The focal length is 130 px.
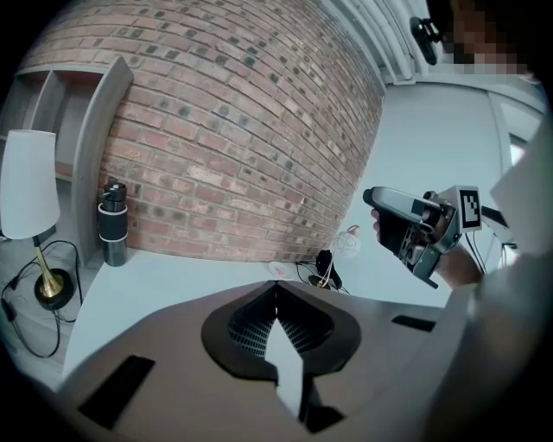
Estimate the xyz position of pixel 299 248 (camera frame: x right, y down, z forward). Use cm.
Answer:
(16.1, 19.6, 83.9)

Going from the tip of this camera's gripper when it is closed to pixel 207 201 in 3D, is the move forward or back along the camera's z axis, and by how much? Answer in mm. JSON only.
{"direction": "forward", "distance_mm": 340}

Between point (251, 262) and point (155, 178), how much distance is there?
56.8 cm

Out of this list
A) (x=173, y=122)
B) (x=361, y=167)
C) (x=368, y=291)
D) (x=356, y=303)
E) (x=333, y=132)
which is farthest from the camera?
(x=361, y=167)

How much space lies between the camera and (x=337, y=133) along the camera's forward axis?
2.086ft

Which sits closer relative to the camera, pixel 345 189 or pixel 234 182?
pixel 234 182

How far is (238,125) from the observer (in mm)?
398

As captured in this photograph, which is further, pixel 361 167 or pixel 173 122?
pixel 361 167

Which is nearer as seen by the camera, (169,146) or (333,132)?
(169,146)

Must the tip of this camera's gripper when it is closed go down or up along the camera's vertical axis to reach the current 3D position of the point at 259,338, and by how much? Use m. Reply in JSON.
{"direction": "down", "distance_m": 0.040}

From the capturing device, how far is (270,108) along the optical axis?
42.0 centimetres

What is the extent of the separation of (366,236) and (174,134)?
1.200m

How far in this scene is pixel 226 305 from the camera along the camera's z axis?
0.067m

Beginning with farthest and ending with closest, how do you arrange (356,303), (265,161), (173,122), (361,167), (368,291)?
(361,167), (368,291), (265,161), (173,122), (356,303)

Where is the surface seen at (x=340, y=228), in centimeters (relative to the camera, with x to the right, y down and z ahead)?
(54.3, 8.2, 102.0)

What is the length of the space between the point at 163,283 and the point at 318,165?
2.748ft

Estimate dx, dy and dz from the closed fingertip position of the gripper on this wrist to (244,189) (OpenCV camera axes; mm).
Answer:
(-127, -170, 397)

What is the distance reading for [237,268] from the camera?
0.577m

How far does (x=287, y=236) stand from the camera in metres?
0.735

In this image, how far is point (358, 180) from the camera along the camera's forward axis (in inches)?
36.42

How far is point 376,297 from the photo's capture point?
2.240 feet

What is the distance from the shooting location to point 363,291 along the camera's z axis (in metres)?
0.758

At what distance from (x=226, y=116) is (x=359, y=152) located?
2.985 ft

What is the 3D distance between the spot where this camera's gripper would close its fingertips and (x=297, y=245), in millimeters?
732

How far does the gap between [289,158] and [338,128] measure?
40.0 centimetres

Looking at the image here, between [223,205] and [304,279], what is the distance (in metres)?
0.599

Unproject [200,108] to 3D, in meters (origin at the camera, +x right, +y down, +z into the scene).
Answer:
(-0.239, -0.357, 0.313)
